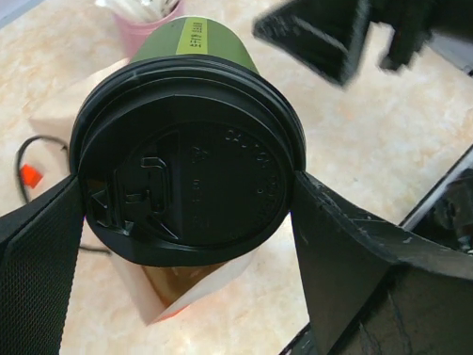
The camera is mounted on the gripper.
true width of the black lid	80mm
